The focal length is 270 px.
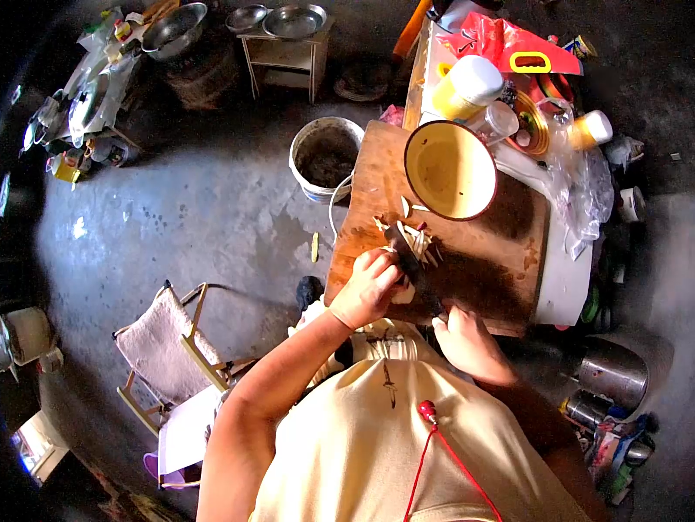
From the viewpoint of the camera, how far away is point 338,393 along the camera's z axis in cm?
23.8

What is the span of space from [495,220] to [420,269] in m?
0.206

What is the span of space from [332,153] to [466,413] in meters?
1.141

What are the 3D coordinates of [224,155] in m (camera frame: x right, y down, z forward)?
(-0.694, -0.572, 1.280)

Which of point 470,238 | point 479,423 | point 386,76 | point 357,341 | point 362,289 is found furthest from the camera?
point 386,76

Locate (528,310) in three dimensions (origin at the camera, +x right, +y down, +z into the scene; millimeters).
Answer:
(430, 120, 525)

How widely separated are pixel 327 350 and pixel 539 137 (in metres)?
0.719

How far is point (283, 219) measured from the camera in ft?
4.280

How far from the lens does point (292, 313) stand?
1.339 metres

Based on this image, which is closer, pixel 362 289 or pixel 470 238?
pixel 362 289

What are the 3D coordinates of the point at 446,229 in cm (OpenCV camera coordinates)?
(18.8, -6.2, 48.1)

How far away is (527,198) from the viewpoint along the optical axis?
0.512 m

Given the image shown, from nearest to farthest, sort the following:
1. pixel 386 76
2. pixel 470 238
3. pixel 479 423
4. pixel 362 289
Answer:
1. pixel 479 423
2. pixel 362 289
3. pixel 470 238
4. pixel 386 76

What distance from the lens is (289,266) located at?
133.1 centimetres

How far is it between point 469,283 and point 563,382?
2.712 m

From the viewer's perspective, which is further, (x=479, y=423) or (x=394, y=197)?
(x=394, y=197)

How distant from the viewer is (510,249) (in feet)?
1.655

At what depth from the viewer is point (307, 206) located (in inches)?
49.88

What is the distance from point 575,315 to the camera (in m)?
0.565

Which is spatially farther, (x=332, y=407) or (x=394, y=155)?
(x=394, y=155)

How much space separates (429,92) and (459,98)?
0.121m

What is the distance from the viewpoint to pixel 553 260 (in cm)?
55.2

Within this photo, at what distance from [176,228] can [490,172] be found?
57.87 inches
